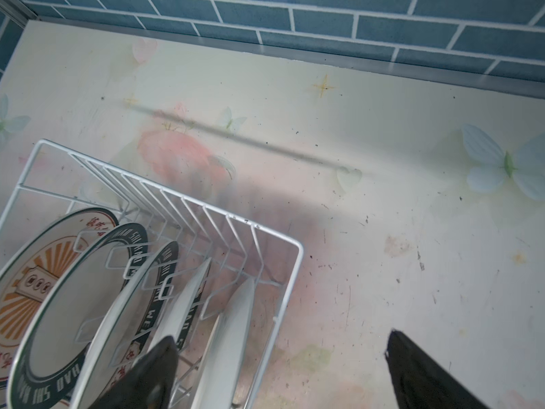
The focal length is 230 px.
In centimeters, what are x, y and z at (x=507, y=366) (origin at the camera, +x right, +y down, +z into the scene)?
(25.6, 16.5, 23.5)

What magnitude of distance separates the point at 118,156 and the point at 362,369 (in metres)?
0.468

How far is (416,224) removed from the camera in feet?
0.927

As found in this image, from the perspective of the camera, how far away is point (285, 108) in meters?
0.354

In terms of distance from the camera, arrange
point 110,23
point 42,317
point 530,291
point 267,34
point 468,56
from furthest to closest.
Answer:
point 110,23, point 267,34, point 468,56, point 530,291, point 42,317

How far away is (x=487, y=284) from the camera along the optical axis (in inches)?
10.00

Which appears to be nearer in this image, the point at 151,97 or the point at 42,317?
the point at 42,317

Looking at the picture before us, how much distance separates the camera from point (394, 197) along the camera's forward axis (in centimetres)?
29.4

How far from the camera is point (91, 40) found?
0.470 metres

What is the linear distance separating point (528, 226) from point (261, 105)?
37.1 centimetres

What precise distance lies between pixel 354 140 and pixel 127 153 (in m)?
0.366

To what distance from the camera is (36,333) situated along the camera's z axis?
7.48 inches

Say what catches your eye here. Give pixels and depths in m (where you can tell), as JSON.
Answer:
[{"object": "orange sunburst plate", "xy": [24, 283], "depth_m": 0.223}, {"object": "dark green lettered plate", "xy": [88, 283]}]

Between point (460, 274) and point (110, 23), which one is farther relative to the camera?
point (110, 23)

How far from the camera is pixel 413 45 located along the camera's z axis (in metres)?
0.320

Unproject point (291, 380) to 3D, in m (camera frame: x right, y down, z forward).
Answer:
(0.024, 0.204, 0.275)

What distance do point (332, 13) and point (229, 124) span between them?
20.0 centimetres

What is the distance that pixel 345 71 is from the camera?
345 millimetres
